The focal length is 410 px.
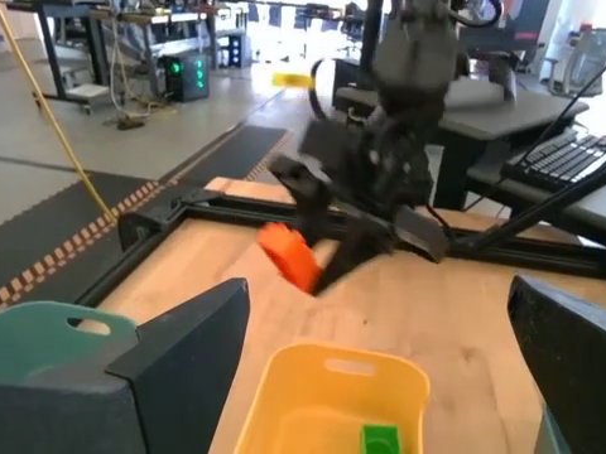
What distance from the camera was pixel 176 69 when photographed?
15.421 feet

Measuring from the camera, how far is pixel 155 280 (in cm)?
58.4

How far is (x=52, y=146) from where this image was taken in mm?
3304

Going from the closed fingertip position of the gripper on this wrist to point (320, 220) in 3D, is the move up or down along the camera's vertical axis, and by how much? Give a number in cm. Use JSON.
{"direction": "up", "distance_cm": 2.6}

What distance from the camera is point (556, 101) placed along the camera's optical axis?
3.795 feet

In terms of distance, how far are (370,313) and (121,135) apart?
11.946 ft

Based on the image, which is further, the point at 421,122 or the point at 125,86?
the point at 125,86

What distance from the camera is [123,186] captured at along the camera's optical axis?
2798 mm

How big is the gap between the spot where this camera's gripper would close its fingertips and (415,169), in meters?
0.261

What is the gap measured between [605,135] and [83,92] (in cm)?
466.1

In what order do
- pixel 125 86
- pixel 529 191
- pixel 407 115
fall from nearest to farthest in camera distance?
pixel 407 115, pixel 529 191, pixel 125 86

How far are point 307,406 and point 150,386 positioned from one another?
0.368 meters

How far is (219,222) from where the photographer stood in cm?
72.6

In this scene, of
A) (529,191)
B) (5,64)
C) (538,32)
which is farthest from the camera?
(5,64)

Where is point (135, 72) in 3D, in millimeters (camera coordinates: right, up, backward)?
(-1873, 1747, -4801)

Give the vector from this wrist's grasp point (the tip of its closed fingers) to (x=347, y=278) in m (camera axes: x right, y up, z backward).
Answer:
(0.047, -0.056, -0.493)

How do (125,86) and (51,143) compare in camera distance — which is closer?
(51,143)

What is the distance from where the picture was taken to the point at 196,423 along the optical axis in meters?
0.081

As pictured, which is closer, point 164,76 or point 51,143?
point 51,143

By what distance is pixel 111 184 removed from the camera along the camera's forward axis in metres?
2.810

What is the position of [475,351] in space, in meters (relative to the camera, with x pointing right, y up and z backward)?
(0.212, -0.153, -0.481)

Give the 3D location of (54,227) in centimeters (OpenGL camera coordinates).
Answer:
(-130.8, -0.4, -228.4)

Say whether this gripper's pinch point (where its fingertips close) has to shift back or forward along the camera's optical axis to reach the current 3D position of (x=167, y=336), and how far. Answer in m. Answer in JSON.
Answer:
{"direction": "back", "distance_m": 0.032}

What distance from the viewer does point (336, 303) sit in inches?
21.75

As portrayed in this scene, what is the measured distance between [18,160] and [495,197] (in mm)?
3267

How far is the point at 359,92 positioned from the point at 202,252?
0.665m
